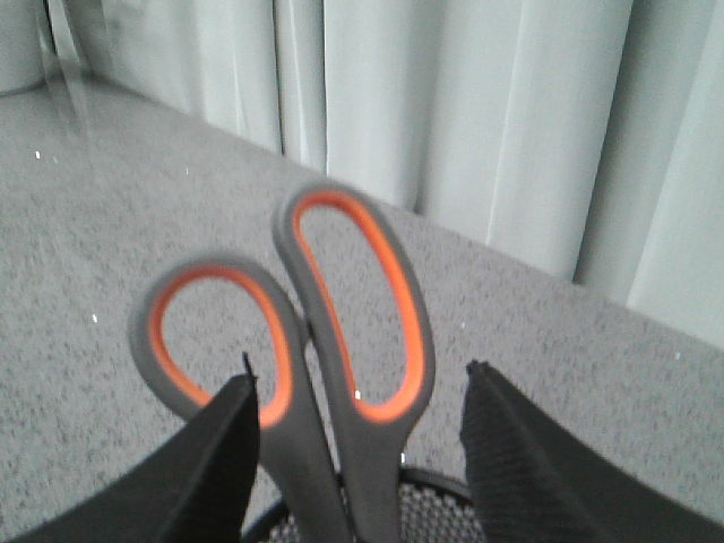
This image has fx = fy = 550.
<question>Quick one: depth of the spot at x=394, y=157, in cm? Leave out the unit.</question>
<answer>51.7</answer>
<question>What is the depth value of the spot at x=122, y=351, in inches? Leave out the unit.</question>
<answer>12.9</answer>
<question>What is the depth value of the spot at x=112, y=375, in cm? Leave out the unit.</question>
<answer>31.1</answer>
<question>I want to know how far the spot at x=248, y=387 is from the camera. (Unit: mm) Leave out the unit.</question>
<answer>104</answer>
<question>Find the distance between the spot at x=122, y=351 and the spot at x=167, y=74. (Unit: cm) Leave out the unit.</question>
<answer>51.1</answer>
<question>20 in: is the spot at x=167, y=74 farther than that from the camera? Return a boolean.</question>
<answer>True</answer>
